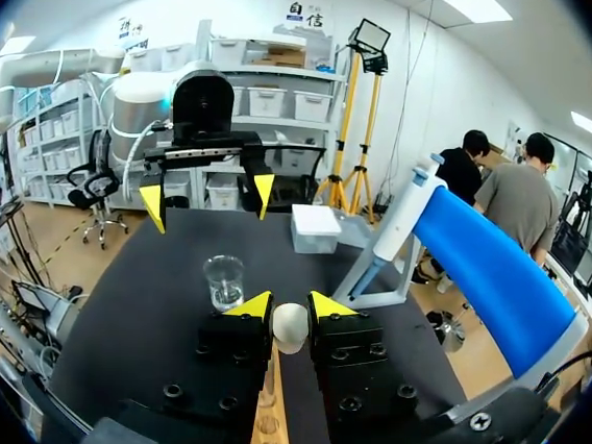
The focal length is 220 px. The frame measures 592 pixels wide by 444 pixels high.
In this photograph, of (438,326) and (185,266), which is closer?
(185,266)

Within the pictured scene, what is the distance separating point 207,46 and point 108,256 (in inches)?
73.05

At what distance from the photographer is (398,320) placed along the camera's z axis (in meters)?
0.360

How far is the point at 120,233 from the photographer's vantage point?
60.98 inches

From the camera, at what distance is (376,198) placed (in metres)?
2.561

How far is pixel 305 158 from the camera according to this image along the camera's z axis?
1680mm

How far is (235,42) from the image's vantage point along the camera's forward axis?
119.8cm

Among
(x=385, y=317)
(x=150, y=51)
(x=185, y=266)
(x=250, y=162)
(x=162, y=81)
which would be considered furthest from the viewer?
(x=150, y=51)

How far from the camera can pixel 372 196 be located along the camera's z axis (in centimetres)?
254.0

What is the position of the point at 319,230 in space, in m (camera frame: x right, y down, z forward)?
(0.053, 0.020, 0.496)

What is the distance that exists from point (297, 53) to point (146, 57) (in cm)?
132.4

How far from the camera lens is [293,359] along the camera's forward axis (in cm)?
28.6

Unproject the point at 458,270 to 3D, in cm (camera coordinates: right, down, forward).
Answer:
(16.0, 4.9, 17.0)

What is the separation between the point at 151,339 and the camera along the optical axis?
0.859 ft

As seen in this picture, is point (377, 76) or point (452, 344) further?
point (377, 76)

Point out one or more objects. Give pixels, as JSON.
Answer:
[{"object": "blue bar", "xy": [485, 262]}]

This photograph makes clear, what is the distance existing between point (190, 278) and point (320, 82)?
2054mm

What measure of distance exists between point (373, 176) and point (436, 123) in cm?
111.9
